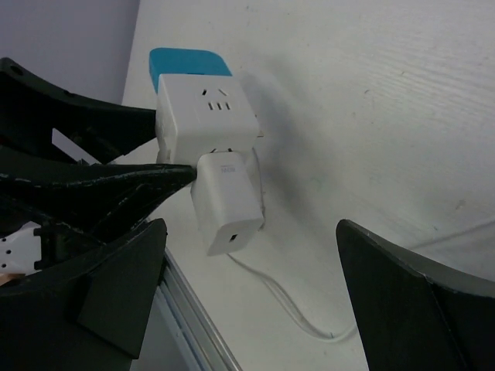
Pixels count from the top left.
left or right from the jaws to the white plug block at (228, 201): Left
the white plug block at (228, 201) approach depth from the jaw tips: 4 cm
